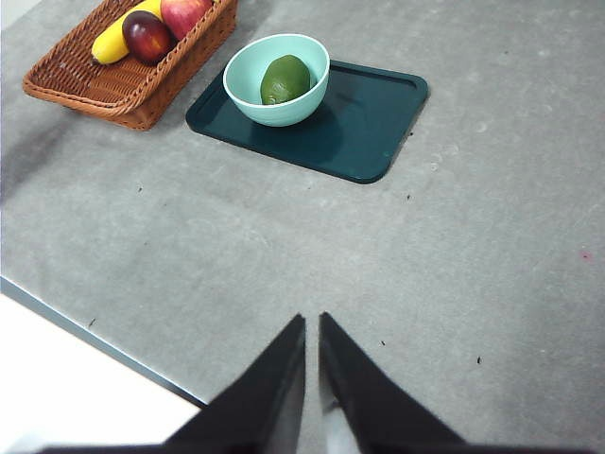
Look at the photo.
### Would you say the worktop at (492, 246) sits under 23 in away from the camera? Yes or no?
yes

### Which is further into the scene, the dark tray at (373, 128) or the point at (274, 397)?
the dark tray at (373, 128)

### Quick one: depth of the teal bowl at (248, 93)?
19.2 in

### i need the depth for the point at (48, 79)
21.8 in

### Need depth of the avocado at (285, 79) from the camera.
17.9 in

